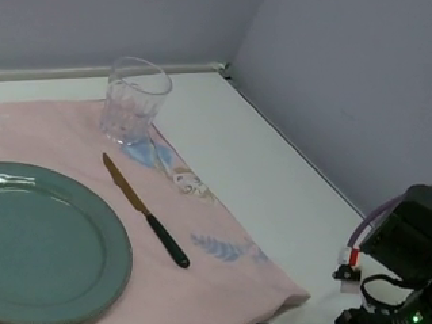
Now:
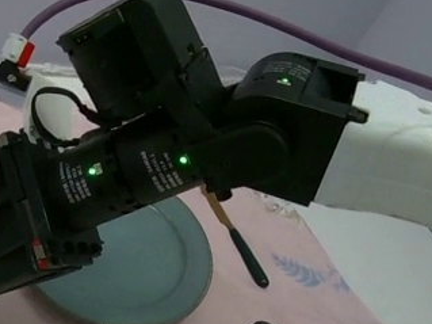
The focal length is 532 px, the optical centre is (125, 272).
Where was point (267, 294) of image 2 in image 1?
[188, 273]
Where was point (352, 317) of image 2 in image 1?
[272, 285]
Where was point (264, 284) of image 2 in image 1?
[185, 264]
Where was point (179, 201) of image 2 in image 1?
[93, 193]
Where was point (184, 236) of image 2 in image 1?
[102, 227]
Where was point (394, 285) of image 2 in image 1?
[309, 249]
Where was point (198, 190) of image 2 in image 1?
[111, 181]
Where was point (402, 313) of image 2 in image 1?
[319, 275]
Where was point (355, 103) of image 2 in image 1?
moved
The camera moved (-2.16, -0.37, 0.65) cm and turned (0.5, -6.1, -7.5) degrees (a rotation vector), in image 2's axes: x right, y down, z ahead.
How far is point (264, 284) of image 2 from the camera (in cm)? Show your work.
Match in image 1: (185, 264)
Lens distortion: small
Without the rotation = (185, 264) rotated by (-0.5, 6.1, 7.5) degrees = (243, 280)
Parallax in x = 243 - 264 = -21 px
Pixels from centre = 243 - 125 = 118 px
Depth = (focal length · move right - pixels from centre · move ahead) / parallax = (532 · (-2.16) - 118 · 0.65) / (-21) = (-1149.12 - 76.7) / (-21) = -1225.82 / (-21) = 58.4 cm
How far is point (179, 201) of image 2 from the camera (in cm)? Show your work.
Match in image 1: (93, 193)
Lens distortion: small
Without the rotation = (93, 193) rotated by (-0.5, 6.1, 7.5) degrees = (160, 198)
Parallax in x = 160 - 179 = -19 px
Pixels from centre = 160 - 125 = 35 px
Depth = (focal length · move right - pixels from centre · move ahead) / parallax = (532 · (-2.16) - 35 · 0.65) / (-19) = (-1149.12 - 22.75) / (-19) = -1171.87 / (-19) = 61.7 cm
